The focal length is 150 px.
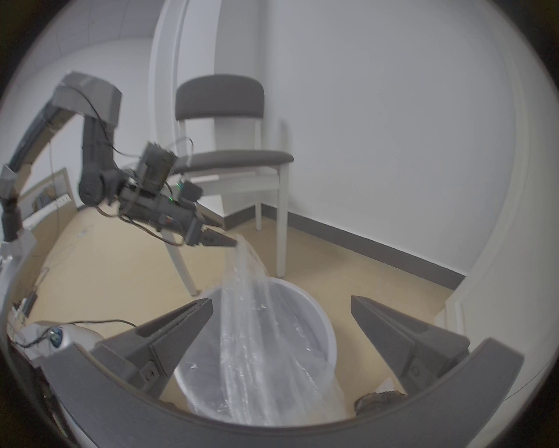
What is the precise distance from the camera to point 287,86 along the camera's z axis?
1.858 feet

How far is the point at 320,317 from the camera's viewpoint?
0.20m

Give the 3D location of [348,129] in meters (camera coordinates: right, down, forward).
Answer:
(0.275, -0.377, 0.513)

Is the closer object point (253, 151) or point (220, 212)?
point (253, 151)

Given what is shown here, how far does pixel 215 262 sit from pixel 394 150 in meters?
0.85

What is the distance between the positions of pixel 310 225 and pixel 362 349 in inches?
24.21

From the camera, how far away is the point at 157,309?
38.6 cm

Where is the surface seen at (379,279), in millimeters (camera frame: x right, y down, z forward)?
(418, 230, 538)

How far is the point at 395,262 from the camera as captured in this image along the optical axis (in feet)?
1.89

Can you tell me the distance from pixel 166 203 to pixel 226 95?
572 millimetres

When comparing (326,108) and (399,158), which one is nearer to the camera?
(399,158)

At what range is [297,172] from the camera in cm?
74.6

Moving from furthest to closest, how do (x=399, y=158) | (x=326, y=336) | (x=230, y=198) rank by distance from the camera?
1. (x=230, y=198)
2. (x=399, y=158)
3. (x=326, y=336)

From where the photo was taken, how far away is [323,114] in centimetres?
54.1

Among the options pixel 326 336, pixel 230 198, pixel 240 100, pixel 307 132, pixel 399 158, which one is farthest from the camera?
pixel 230 198

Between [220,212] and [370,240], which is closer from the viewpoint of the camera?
[370,240]

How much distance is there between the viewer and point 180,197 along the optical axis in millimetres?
219

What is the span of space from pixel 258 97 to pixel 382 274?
943mm

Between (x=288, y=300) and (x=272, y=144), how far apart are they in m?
0.77

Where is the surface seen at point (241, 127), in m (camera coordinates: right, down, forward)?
(-0.189, -0.480, 0.658)

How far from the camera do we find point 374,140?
468mm

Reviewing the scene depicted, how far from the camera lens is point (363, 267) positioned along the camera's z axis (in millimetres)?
609

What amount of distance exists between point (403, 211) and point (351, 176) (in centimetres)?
26.0
